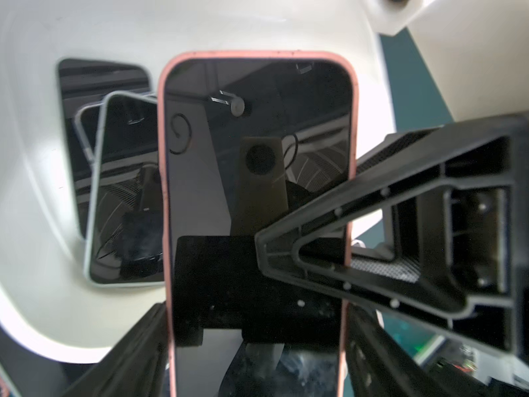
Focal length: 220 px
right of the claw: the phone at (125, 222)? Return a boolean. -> false
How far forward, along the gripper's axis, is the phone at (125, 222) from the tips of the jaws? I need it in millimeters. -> roughly 83 millimetres
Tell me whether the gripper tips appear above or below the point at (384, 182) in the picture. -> below
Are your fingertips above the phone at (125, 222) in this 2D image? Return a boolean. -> false
